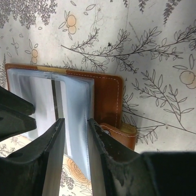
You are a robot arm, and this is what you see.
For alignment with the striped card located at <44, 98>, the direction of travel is left.
